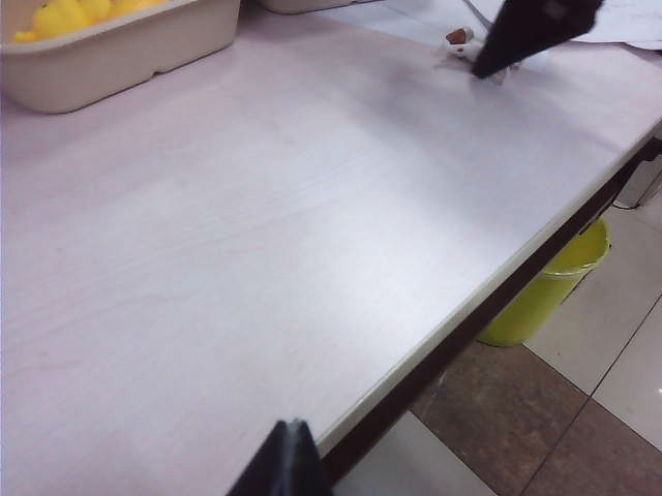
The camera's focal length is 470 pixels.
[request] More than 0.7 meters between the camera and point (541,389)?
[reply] yes
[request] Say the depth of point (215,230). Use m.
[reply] 0.222 meters
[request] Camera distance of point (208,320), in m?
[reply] 0.191 meters
